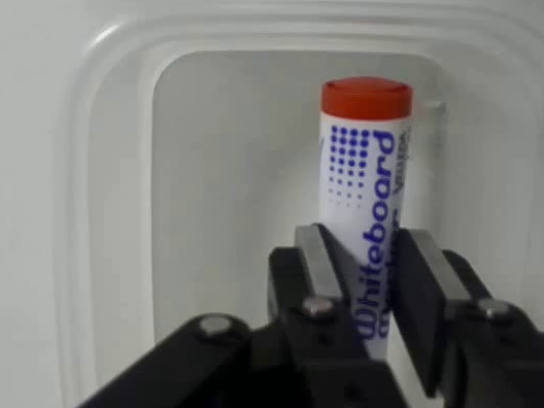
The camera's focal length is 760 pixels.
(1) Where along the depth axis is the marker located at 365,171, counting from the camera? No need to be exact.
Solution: Estimated at 6in.
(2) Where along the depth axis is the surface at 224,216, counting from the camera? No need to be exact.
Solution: Estimated at 9in.
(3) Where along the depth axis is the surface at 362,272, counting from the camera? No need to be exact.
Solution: Estimated at 7in.
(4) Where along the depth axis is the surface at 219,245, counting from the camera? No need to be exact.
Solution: Estimated at 9in.
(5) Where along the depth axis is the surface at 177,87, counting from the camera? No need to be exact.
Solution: Estimated at 8in.
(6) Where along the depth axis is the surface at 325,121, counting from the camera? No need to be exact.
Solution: Estimated at 7in.
